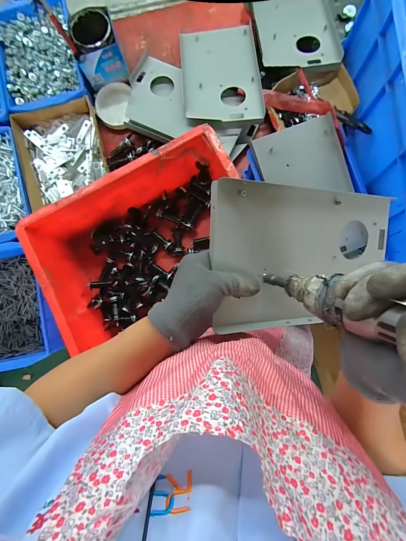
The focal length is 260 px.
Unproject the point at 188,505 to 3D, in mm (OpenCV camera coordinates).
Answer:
(-7, 117, 124)

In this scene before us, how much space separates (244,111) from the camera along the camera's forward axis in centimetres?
55.7

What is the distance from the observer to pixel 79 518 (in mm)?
119

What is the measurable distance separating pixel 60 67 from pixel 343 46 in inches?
24.83

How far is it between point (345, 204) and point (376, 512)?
31.1 cm

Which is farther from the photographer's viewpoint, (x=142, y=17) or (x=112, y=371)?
(x=142, y=17)

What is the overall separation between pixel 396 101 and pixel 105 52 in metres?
0.565

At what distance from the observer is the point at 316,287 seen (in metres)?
0.217

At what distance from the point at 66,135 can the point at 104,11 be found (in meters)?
0.257

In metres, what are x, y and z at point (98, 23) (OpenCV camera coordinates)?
(-0.221, -0.521, 0.573)

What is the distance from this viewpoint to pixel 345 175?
20.27 inches

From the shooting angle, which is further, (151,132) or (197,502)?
(151,132)

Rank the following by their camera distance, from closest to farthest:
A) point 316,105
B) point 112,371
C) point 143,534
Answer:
point 143,534 → point 112,371 → point 316,105

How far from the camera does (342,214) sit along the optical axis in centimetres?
34.1

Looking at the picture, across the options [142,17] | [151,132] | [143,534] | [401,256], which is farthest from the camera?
[142,17]

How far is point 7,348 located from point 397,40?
0.928m

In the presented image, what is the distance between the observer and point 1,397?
0.720ft

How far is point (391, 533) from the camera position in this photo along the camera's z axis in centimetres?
13.8

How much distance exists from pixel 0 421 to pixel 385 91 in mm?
699

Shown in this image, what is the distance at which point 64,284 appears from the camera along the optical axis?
0.523 m

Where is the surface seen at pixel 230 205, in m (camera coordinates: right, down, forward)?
(0.030, -0.069, 0.284)

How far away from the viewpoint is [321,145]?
0.515 meters

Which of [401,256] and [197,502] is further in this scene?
[401,256]
